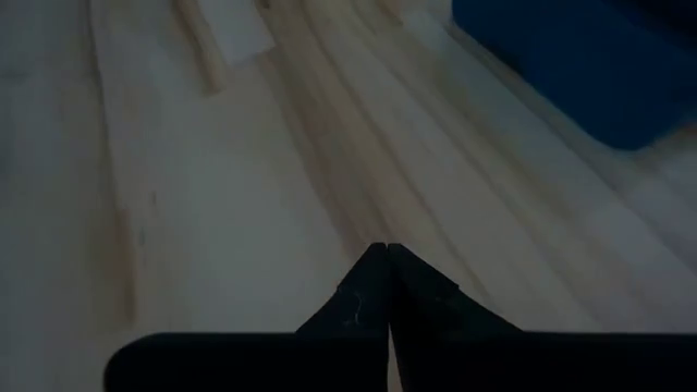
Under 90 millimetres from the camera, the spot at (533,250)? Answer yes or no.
no

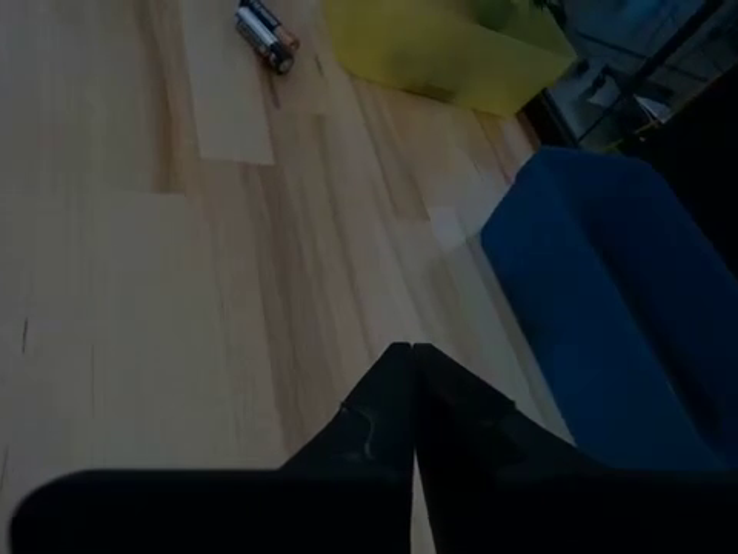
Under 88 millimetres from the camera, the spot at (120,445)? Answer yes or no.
no

